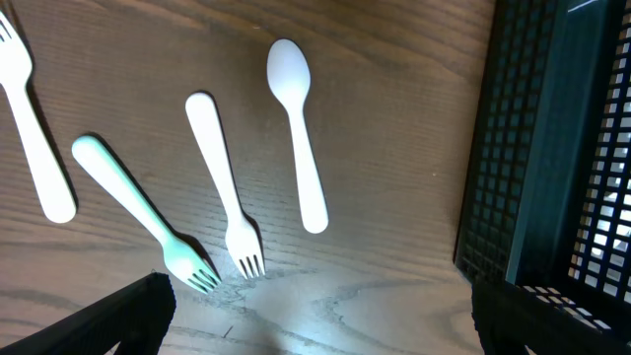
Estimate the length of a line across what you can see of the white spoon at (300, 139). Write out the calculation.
True span ≈ 16.2 cm
Edges: (281, 39), (319, 232)
Span in pixels = √((319 - 281)² + (232 - 39)²) = 197 px
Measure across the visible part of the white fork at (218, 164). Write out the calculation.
True span ≈ 15.9 cm
Edges: (197, 93), (253, 276)
Span in pixels = √((253 - 197)² + (276 - 93)²) = 191 px
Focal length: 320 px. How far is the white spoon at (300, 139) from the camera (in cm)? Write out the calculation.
Distance = focal length · true span / span in pixels = 320 · 16.2 / 197 = 26.3 cm
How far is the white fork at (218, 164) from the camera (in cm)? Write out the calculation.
Distance = focal length · true span / span in pixels = 320 · 15.9 / 191 = 26.6 cm
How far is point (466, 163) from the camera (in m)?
0.289
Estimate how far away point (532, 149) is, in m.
0.210
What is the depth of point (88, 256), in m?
0.262
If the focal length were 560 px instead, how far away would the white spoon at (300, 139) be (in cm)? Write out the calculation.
Distance = focal length · true span / span in pixels = 560 · 16.2 / 197 = 46.1 cm
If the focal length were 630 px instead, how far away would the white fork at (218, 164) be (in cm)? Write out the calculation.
Distance = focal length · true span / span in pixels = 630 · 15.9 / 191 = 52.4 cm
